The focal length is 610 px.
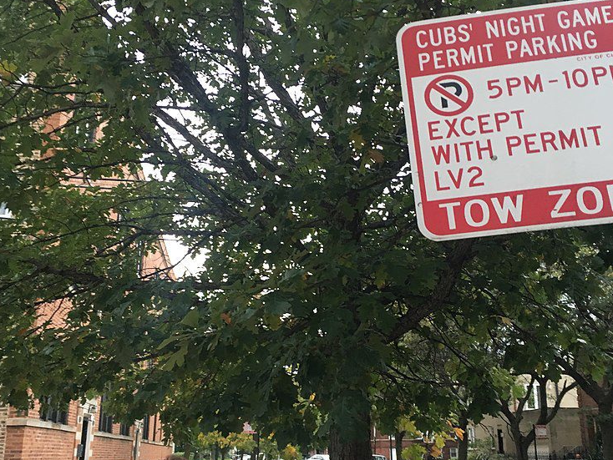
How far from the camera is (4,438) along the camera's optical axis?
42.4 ft

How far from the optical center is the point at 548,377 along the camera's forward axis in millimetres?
6064

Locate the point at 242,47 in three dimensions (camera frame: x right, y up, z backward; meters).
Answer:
(-0.47, 1.37, -4.69)

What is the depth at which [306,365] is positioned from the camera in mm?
4087

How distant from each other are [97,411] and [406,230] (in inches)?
712

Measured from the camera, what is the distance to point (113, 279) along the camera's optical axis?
5668 mm

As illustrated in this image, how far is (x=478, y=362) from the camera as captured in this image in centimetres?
687

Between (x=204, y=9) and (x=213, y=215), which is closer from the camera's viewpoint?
(x=204, y=9)

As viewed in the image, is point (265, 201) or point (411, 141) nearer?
point (411, 141)

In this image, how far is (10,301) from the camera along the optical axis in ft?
20.4

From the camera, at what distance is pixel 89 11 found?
6.37 m

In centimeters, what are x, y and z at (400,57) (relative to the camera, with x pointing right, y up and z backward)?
(29, 54, -191)

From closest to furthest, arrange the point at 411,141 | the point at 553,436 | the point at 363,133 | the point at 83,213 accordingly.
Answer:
the point at 411,141 < the point at 363,133 < the point at 83,213 < the point at 553,436

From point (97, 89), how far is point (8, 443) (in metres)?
10.8

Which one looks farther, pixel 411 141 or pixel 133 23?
pixel 133 23

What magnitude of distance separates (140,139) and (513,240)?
3.67 metres

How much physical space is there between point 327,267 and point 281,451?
1.33m

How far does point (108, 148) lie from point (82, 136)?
422 millimetres

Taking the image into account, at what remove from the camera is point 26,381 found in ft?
18.9

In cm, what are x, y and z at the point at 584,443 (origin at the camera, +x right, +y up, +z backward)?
(1526, -1175, -3269)

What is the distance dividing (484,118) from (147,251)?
23.2ft

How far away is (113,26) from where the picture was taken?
5.68 metres

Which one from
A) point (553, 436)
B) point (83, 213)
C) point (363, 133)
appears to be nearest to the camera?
point (363, 133)
